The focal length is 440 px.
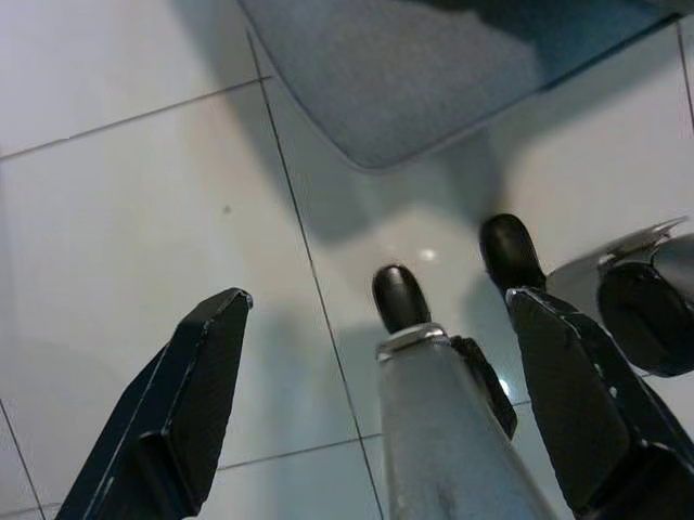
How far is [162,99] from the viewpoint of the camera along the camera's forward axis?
0.65 metres

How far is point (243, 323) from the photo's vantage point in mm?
108

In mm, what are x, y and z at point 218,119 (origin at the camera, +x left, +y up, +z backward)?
(193, 204, -643)

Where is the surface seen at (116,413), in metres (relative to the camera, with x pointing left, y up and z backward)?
(0.038, -0.025, -0.070)

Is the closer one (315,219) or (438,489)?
(438,489)

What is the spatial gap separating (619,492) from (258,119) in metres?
0.64

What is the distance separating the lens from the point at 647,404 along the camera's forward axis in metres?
0.07

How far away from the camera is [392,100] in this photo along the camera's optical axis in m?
0.31

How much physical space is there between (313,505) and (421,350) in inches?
20.47

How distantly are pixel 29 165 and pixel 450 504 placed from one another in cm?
76.7

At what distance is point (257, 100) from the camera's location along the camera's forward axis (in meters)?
0.64

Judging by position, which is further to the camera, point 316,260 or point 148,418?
point 316,260

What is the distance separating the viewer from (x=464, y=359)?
313 mm

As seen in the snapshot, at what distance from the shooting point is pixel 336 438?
68.6cm

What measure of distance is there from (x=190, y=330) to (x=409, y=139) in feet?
0.86

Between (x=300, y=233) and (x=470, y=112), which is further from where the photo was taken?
(x=300, y=233)

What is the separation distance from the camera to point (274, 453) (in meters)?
0.70

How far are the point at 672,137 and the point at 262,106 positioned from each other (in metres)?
0.58

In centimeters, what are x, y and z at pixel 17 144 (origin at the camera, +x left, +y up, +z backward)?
(50.6, 17.5, -66.7)

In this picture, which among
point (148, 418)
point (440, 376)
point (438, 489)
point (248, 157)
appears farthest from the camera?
point (248, 157)

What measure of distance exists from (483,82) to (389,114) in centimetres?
6.7

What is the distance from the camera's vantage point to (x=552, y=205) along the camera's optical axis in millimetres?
629

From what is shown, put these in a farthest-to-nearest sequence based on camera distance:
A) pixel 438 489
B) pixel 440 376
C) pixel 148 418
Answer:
1. pixel 440 376
2. pixel 438 489
3. pixel 148 418
